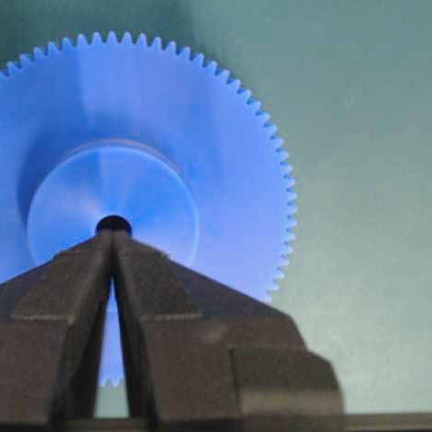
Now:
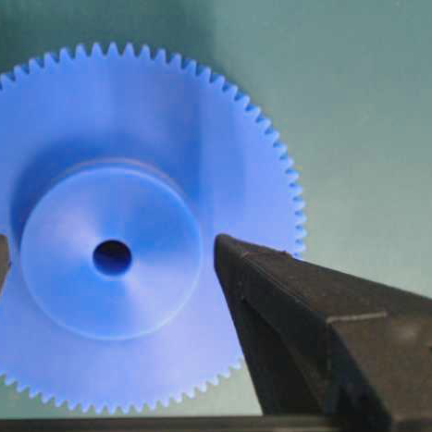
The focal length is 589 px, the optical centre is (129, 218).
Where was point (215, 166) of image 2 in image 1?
[209, 146]
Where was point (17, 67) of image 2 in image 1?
[22, 55]
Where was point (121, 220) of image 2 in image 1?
[122, 197]
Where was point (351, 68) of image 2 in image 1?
[336, 54]
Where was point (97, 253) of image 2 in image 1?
[100, 226]
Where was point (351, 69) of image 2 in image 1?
[336, 55]
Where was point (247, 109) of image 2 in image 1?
[238, 92]
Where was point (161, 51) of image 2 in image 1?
[157, 39]
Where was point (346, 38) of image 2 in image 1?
[331, 25]
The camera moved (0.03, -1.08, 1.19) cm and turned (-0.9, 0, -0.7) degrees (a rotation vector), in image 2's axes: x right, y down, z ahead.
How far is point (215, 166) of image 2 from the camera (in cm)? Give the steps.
Match in image 1: (209, 146)
Lens distortion: small
Without the rotation = (209, 146) rotated by (0.9, 0, 0.7) degrees = (210, 138)
Shift in y = 138 - 166 = -28 px
Pixels from centre = 138 - 218 = -80 px
Depth = (focal length * move down - pixels from centre * move ahead) / shift = (589 * (-1.08) - (-80) * 1.19) / (-28) = (-636.12 - (-95.2)) / (-28) = -540.92 / (-28) = 19.3 cm
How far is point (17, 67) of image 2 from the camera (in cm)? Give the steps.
Match in image 1: (22, 55)
Lens distortion: small
Without the rotation = (22, 55) rotated by (0.9, 0, 0.7) degrees = (24, 44)
Shift in y = 44 - 67 = -23 px
Pixels from centre = 44 - 218 = -174 px
Depth = (focal length * move down - pixels from centre * move ahead) / shift = (589 * (-1.08) - (-174) * 1.19) / (-23) = (-636.12 - (-207.06)) / (-23) = -429.06 / (-23) = 18.7 cm
